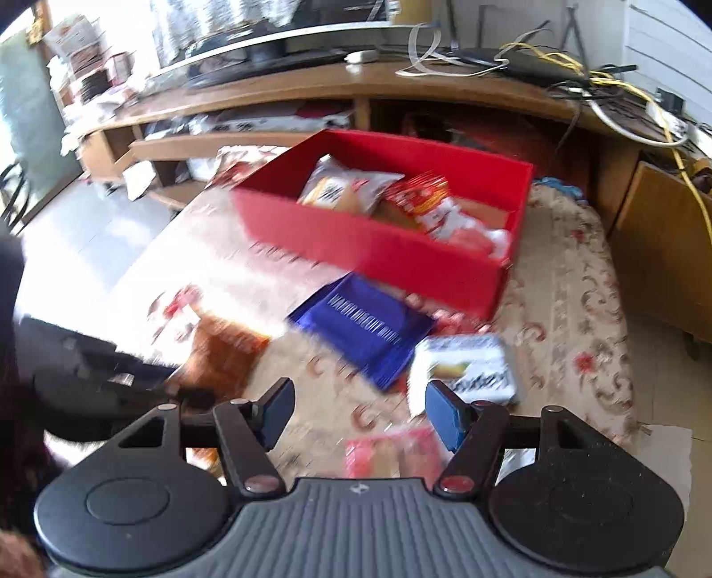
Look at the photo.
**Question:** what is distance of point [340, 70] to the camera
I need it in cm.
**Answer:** Point [340, 70] sits about 47.3 cm away.

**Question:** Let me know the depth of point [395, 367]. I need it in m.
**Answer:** 0.245 m, roughly.

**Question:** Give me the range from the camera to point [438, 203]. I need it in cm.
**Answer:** It's about 34.0 cm away.

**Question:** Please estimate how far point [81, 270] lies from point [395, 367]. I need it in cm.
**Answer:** Just about 153.4 cm.

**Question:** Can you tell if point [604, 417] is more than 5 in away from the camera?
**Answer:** yes

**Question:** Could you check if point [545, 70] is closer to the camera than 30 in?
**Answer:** yes

